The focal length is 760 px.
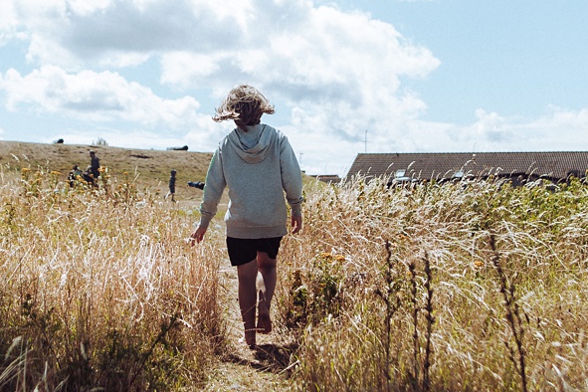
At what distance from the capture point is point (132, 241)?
757cm

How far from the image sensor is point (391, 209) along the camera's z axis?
9097 millimetres

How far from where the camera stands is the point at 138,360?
14.4 feet

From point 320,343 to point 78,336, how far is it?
147cm

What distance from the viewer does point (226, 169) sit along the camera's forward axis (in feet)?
20.7

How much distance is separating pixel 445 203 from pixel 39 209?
15.0 ft

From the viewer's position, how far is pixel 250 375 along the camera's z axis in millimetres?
5919

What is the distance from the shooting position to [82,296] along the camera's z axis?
4.96m

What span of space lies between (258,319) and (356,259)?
122 cm

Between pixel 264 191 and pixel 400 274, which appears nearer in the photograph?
pixel 400 274

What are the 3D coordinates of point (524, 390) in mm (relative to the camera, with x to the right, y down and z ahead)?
(793, 663, 2769)

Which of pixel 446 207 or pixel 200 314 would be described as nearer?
pixel 200 314

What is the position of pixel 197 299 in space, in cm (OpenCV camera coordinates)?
(-83, 86, 654)

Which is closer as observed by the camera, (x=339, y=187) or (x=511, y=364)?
(x=511, y=364)

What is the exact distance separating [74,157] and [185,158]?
34.9 ft

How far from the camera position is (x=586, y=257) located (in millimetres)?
6222

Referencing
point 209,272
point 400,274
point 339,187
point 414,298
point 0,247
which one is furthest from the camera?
point 339,187

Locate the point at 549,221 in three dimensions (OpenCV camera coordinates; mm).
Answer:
(2730, 248, 8404)

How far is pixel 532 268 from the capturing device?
591cm

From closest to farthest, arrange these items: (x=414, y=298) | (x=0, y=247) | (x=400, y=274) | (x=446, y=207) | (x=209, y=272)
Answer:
(x=414, y=298) < (x=400, y=274) < (x=0, y=247) < (x=209, y=272) < (x=446, y=207)

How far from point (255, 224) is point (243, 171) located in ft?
1.44

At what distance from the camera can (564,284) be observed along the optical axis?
5.34 m

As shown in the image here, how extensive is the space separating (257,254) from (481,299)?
8.09ft
